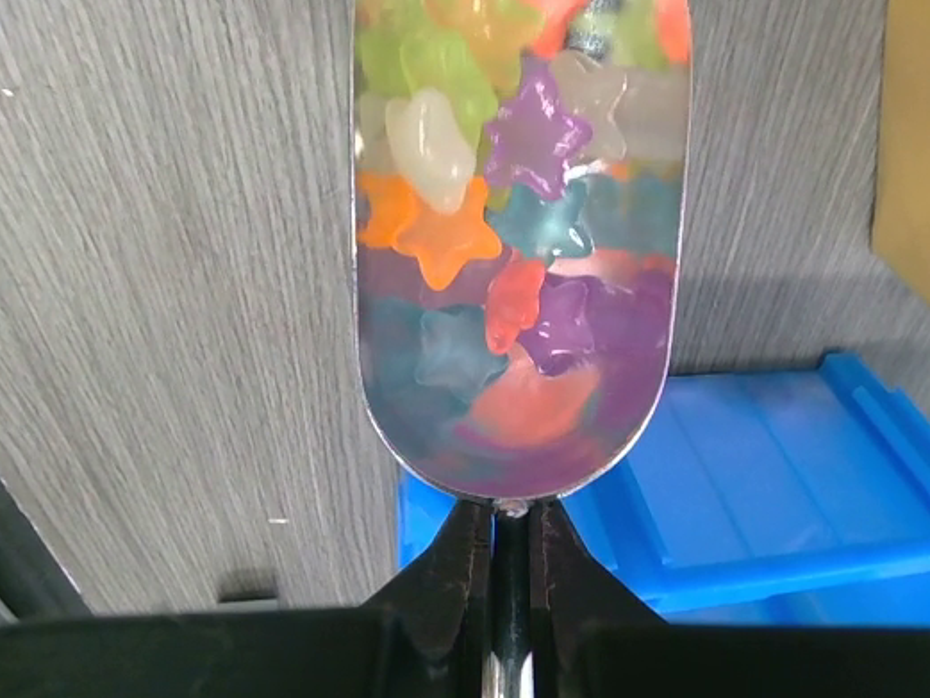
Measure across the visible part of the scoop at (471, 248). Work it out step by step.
Actual size ≈ 5.6 cm
Endpoints: (356, 248), (679, 248)
Size in pixels = 679 - 356 = 323 px
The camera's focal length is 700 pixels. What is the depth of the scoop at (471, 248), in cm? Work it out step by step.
Distance = focal length * actual size / size in pixels = 700 * 5.6 / 323 = 12.1 cm
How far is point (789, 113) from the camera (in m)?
0.23
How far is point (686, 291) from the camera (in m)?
0.28
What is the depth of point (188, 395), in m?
0.26
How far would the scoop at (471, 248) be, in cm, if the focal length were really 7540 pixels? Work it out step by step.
Distance = focal length * actual size / size in pixels = 7540 * 5.6 / 323 = 130.7 cm
